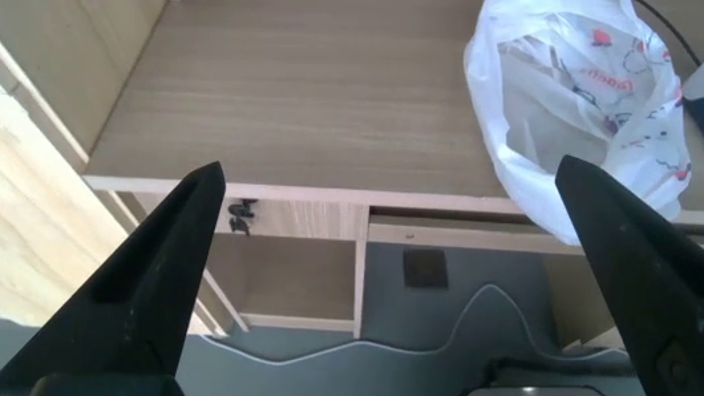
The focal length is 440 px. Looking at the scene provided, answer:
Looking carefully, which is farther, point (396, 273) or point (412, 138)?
point (396, 273)

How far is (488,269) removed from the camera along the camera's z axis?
1176 mm

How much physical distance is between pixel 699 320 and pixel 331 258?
3.293ft

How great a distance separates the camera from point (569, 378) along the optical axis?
103.6 centimetres

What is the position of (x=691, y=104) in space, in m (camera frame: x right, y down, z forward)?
(0.414, -0.114, 0.538)

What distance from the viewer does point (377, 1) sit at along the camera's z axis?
659 mm

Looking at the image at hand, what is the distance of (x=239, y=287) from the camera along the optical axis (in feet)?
3.159

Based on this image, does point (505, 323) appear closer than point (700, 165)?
No

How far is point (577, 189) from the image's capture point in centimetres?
11.9

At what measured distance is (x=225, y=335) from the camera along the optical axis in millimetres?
1059

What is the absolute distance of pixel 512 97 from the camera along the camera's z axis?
539 millimetres

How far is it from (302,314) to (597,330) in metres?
0.621

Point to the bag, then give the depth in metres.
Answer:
[579, 92], 0.557 metres

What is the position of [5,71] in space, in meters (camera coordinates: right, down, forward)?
(-0.307, -0.113, 0.386)

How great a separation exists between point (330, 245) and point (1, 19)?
80.4 centimetres

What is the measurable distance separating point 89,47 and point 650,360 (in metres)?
0.565

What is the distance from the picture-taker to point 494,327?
1.091 meters

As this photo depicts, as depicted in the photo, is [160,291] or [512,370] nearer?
[160,291]
